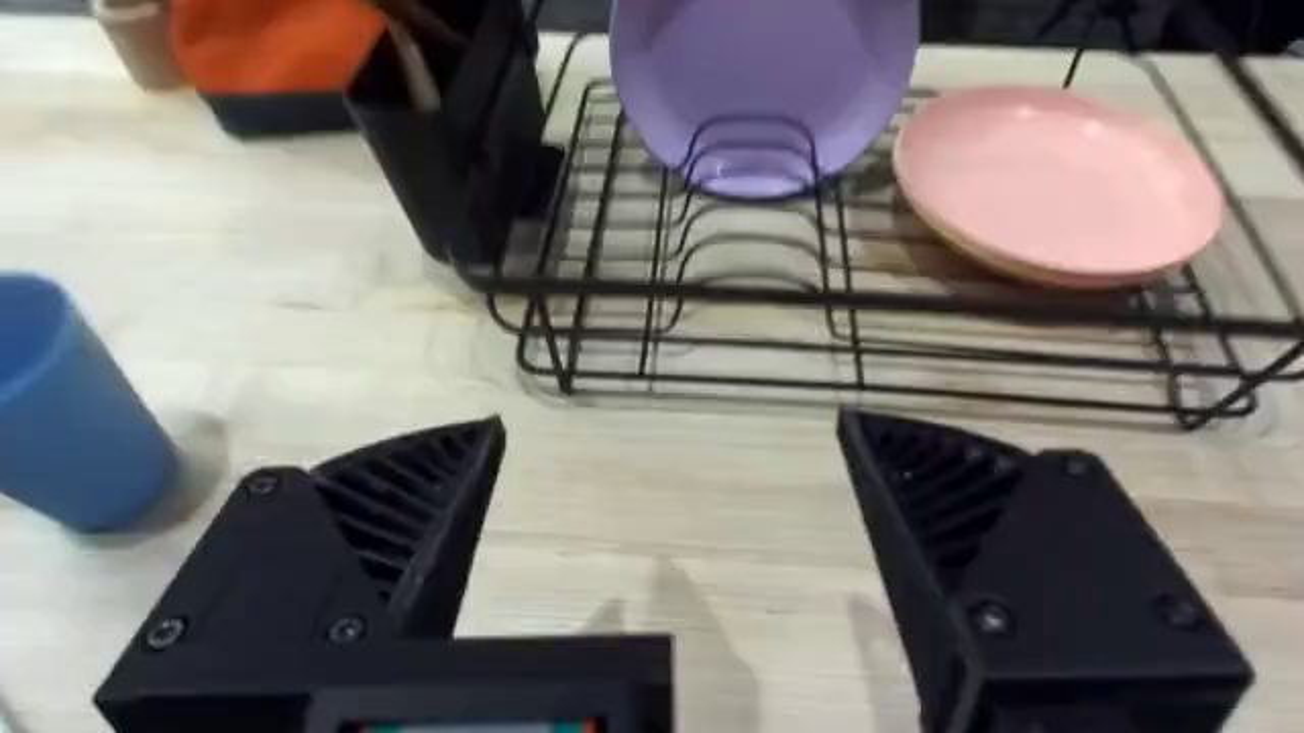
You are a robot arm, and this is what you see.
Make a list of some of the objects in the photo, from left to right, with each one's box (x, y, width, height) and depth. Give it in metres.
- blue cup: [0, 273, 177, 258], 0.302 m
- orange cloth: [171, 0, 212, 94], 0.502 m
- black container: [202, 92, 153, 46], 0.523 m
- black container: [344, 0, 200, 267], 0.352 m
- black wire dish rack: [446, 2, 858, 428], 0.443 m
- purple plate: [611, 0, 308, 198], 0.462 m
- pink plate: [894, 88, 331, 201], 0.453 m

